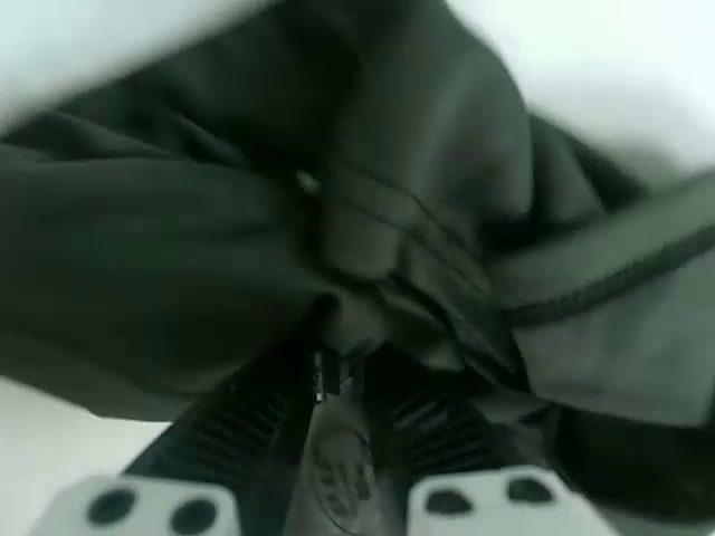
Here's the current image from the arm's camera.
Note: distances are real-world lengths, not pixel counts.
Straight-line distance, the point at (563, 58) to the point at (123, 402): 162 mm.
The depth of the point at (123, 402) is 142 mm.
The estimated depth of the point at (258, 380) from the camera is 107 mm.
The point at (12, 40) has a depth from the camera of 133 mm.
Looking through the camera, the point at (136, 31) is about 135 mm away.
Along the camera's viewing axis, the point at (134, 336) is 131 mm out.
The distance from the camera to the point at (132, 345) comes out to 132 mm.
